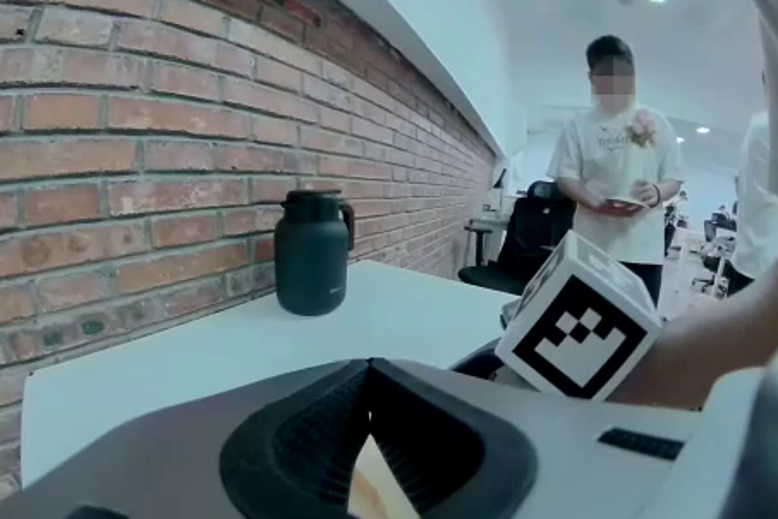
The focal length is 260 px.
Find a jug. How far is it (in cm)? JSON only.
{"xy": [315, 244], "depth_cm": 41.5}
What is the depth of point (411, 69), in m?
0.854
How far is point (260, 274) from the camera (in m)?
0.492
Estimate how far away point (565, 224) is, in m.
1.487
